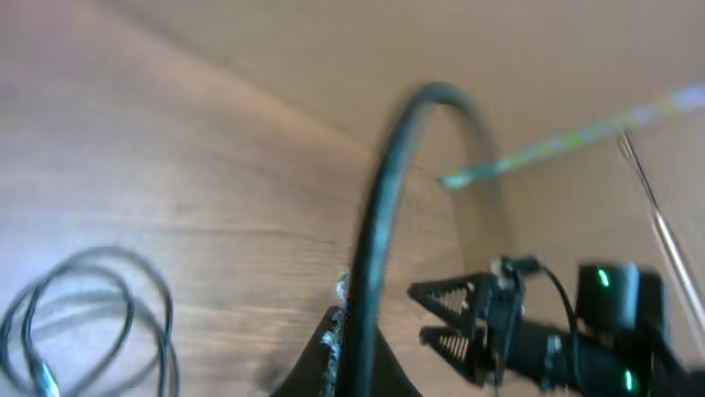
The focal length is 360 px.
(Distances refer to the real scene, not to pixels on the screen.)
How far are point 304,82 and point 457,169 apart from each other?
525mm

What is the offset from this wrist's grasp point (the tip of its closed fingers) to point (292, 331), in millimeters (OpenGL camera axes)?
(-87, -156, -418)

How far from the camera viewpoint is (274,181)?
57.9 cm

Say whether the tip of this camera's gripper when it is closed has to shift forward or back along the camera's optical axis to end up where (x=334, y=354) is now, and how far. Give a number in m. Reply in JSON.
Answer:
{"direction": "back", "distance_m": 0.026}

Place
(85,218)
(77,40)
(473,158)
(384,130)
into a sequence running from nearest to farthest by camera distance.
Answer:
1. (85,218)
2. (77,40)
3. (384,130)
4. (473,158)

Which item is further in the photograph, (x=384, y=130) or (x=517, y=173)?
(x=517, y=173)

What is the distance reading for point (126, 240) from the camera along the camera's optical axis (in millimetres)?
391

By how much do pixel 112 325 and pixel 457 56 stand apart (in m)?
0.607

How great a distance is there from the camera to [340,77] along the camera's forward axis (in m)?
0.621

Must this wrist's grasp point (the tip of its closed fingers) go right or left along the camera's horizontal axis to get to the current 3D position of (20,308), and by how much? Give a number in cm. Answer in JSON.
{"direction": "left", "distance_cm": 29.3}

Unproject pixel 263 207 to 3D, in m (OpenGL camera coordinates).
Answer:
(-0.137, -0.013, -0.545)

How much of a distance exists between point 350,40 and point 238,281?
393mm

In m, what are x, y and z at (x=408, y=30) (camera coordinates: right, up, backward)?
(0.083, 0.257, -0.543)

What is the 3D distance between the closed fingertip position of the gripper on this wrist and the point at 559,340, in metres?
0.323

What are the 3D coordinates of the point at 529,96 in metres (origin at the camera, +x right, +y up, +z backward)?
(0.351, 0.205, -0.711)

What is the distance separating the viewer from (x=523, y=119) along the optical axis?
2.568 feet

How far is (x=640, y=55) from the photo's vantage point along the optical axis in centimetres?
62.5

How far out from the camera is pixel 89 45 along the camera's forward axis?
16.95 inches

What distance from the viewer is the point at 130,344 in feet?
1.192

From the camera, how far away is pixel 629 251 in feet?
2.433

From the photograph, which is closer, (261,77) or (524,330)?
(524,330)

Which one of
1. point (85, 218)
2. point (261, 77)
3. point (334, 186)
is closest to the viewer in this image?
point (85, 218)

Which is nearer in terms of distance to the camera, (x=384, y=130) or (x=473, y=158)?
(x=384, y=130)

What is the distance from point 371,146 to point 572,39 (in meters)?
0.425

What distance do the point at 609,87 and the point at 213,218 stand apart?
0.768 meters

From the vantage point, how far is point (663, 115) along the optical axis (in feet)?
2.495

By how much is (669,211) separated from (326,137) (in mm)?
706
